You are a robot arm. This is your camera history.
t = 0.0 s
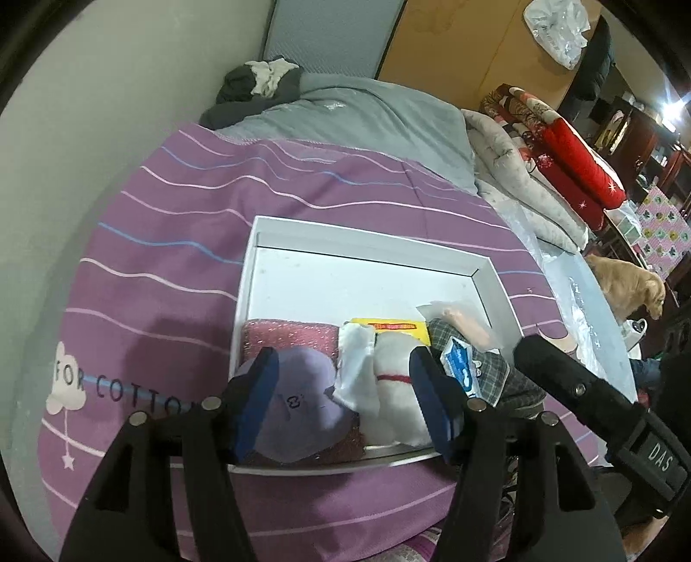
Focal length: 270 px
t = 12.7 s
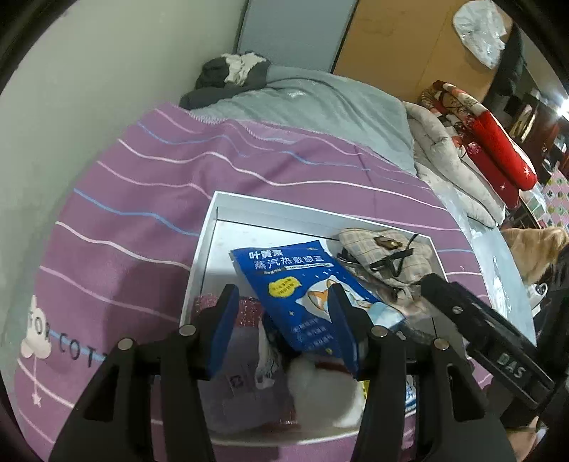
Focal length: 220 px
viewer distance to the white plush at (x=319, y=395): 4 in
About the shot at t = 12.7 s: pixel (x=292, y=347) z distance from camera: 4 in
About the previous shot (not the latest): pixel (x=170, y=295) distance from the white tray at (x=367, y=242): 7 in
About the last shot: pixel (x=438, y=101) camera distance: 23 in
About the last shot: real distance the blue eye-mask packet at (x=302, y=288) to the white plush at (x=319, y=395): 3 in
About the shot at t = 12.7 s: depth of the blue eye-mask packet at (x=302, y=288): 6 in
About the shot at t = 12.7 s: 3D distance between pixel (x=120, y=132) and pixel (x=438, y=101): 41 in
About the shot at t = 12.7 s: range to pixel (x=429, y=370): 2 in
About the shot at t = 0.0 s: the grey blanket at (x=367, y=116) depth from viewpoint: 20 in
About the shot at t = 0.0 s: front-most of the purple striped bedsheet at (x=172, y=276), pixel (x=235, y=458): pixel (x=235, y=458)
